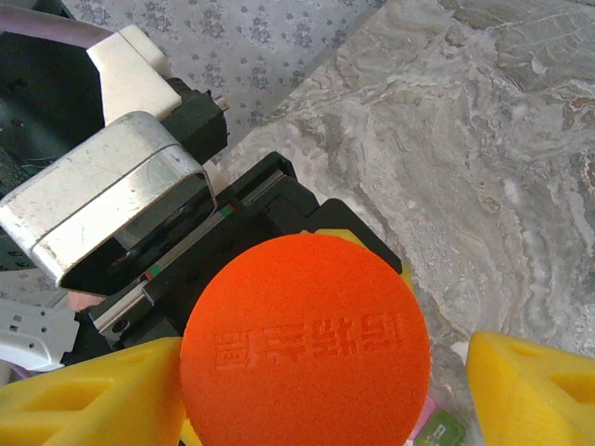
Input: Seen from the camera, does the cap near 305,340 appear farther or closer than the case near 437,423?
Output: Closer
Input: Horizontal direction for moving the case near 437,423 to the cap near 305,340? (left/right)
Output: Left
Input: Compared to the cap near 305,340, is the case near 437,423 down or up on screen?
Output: Down
